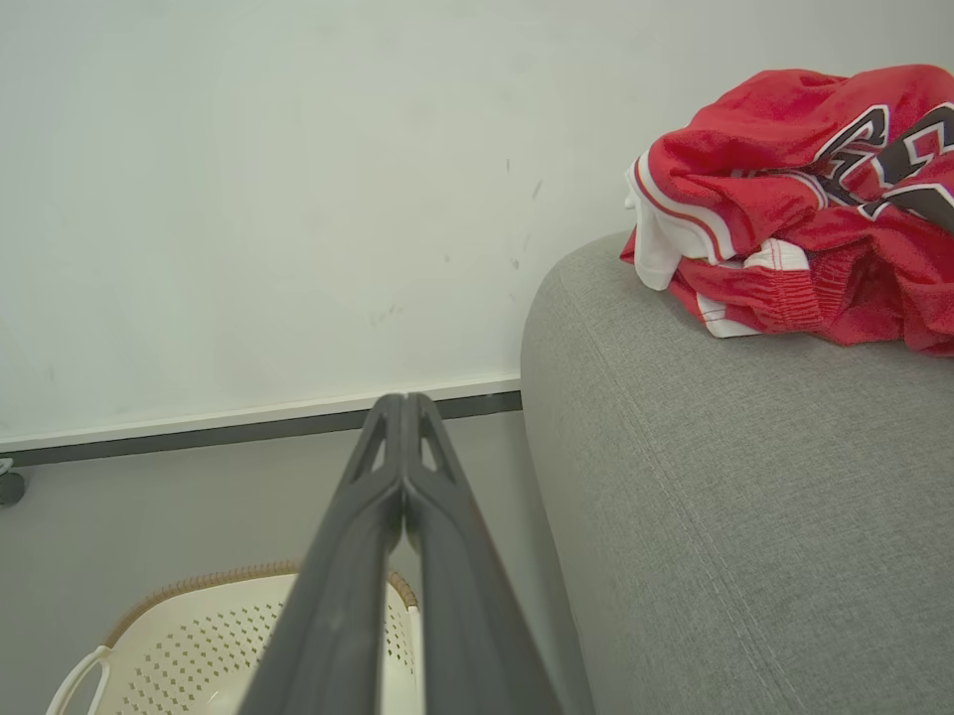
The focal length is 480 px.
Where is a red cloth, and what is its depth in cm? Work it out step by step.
Location: (846, 212)
Edge pixels: (833, 340), (872, 71)
Apparent size = sqrt((872 - 833)**2 + (340 - 71)**2) = 272 px
Physical size ~ 14.7 cm
Depth = focal length * physical size / apparent size = 480 * 14.7 / 272 = 25.9 cm
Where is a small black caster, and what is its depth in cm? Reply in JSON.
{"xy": [3, 488], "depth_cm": 80.0}
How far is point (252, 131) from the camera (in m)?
0.56
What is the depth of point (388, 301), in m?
0.68
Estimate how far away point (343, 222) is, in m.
0.62
